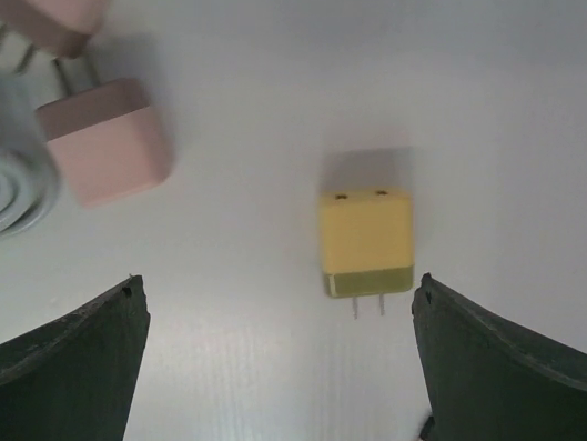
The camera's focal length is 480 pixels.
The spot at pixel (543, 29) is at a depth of 0.21 m.
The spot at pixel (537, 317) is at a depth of 0.25 m.
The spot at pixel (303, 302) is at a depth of 0.25 m.
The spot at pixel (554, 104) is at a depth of 0.22 m.
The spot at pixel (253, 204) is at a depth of 0.23 m.
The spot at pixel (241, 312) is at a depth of 0.25 m.
